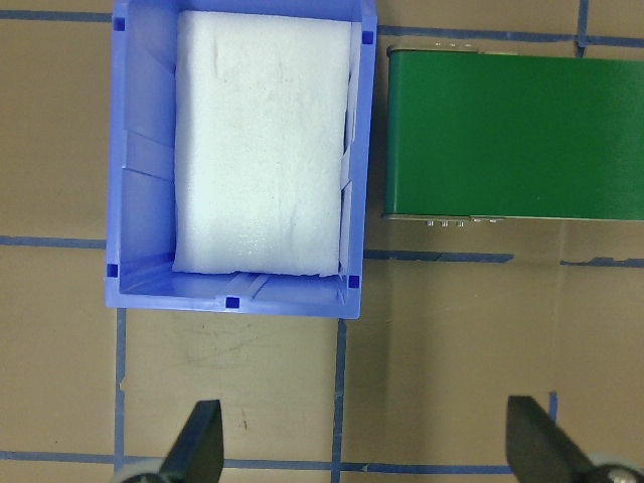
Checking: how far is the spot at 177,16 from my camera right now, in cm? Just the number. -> 47.3
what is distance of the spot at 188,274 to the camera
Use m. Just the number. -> 0.485
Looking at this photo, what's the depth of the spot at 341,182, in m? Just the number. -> 0.470
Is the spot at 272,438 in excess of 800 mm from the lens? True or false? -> false
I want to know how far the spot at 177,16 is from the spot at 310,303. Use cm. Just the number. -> 32.5
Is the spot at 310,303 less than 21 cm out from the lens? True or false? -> false
